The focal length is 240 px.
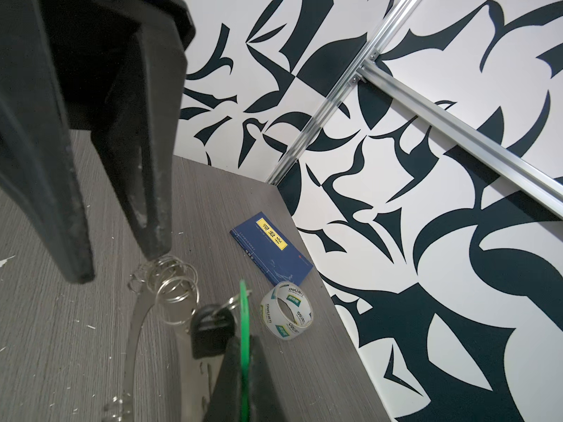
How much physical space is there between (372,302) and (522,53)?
50.3cm

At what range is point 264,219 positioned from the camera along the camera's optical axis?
0.619 m

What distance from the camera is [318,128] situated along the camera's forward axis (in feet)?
2.543

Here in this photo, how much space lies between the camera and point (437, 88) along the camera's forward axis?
56.6 cm

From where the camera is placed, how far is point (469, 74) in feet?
1.740

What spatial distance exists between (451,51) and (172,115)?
67.0 cm

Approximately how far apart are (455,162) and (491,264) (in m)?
0.183

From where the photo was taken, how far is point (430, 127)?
0.562 metres

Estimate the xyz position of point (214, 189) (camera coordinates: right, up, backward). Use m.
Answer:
(-0.180, 0.053, -0.597)

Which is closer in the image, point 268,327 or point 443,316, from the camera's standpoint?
point 268,327

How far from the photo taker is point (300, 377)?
16.16 inches

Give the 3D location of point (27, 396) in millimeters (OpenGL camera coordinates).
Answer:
(-246, -170, -190)

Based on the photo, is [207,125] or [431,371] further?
[207,125]

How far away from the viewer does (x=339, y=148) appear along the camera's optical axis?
28.27 inches

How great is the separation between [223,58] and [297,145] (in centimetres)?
34.6

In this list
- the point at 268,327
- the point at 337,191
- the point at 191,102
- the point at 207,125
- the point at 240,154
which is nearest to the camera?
the point at 268,327

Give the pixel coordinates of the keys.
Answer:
[213,333]

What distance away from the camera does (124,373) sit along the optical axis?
25.2cm
